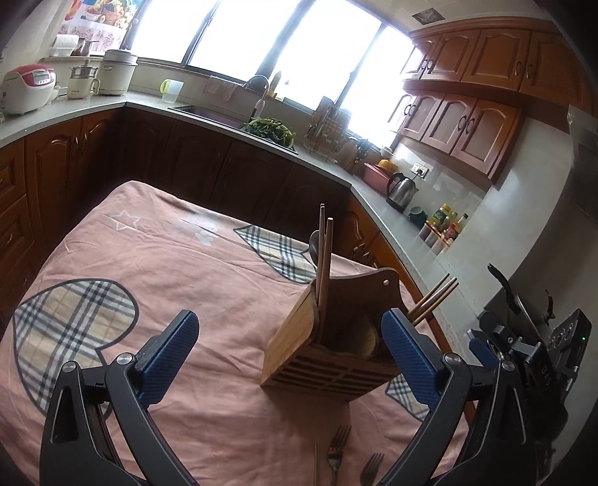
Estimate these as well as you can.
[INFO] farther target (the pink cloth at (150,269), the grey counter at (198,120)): grey counter
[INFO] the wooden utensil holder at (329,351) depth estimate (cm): 19.7
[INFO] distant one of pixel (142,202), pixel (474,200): pixel (474,200)
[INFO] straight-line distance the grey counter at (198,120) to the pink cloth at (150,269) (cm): 101.5
